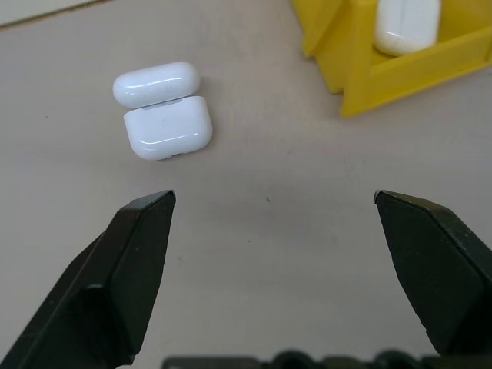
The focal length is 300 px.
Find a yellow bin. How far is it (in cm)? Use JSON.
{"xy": [373, 78], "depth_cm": 16.9}
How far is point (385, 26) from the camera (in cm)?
18.5
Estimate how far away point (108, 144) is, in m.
0.170
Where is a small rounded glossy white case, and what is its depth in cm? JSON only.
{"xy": [170, 126], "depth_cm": 17.1}
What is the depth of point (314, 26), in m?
0.176
